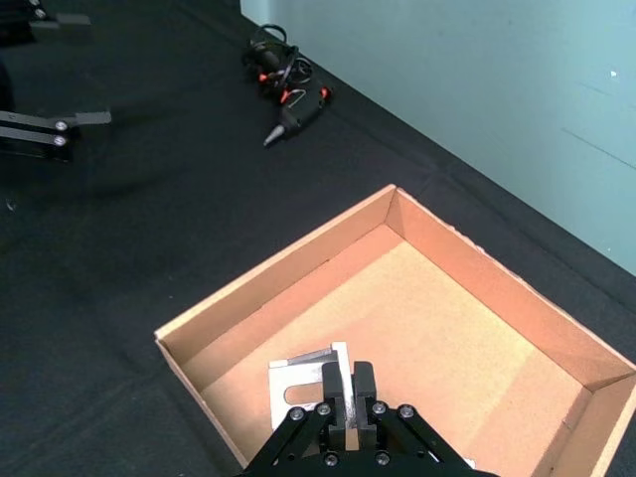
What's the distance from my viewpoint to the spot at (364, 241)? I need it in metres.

~0.314 metres

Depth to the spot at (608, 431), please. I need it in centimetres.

~20.5 centimetres

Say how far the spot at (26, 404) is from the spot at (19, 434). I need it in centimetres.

~1.5 centimetres

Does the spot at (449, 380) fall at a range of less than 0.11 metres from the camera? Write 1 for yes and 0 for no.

0

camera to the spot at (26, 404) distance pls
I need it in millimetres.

~212 millimetres

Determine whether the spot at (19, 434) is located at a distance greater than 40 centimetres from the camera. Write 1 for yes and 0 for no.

0

